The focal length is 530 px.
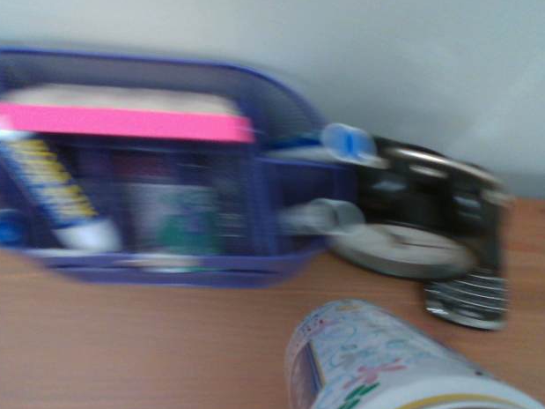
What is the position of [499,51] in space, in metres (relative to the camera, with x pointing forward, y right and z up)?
(0.369, 0.155, 0.105)

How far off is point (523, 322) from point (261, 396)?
0.198m

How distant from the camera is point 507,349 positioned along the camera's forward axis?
0.393 m

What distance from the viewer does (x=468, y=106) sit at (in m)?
0.416

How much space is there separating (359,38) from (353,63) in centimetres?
2.4

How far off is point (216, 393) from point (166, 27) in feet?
0.815

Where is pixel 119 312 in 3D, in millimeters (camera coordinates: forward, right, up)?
(371, -106, -75)

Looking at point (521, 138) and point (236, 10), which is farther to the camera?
point (521, 138)

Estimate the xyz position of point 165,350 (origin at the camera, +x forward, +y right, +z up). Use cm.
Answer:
(37.0, -7.4, -10.1)

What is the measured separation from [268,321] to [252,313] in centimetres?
1.3

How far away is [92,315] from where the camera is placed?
368 millimetres

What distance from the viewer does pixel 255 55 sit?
37.3 centimetres

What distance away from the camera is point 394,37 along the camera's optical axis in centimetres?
35.9

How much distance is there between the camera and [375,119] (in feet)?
1.415

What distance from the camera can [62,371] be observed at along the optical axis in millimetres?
358

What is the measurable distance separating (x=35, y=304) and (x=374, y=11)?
0.969 feet

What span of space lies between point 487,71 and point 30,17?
31.4 cm

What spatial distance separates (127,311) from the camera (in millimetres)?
372

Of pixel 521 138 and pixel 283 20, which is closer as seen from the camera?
pixel 283 20

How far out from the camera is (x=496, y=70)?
384 mm
